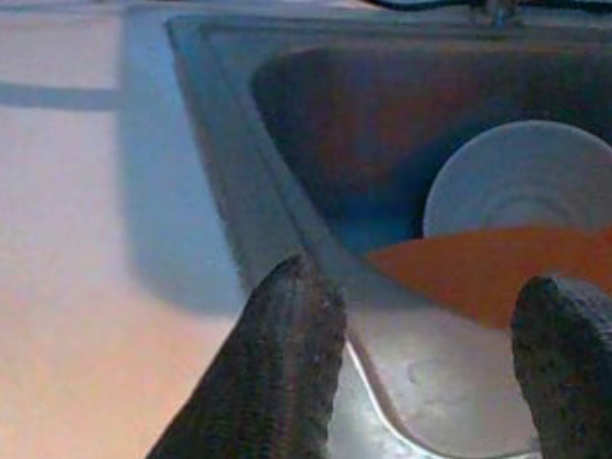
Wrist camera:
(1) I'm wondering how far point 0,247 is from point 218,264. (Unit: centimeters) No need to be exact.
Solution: 7 centimeters.
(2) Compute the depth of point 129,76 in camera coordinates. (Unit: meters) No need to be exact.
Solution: 0.39 meters.
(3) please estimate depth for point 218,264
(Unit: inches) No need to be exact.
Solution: 9 inches.
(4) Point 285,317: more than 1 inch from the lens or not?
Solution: Yes.
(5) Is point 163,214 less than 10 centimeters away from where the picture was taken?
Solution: No.
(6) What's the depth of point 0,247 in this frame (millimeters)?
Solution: 232 millimeters.
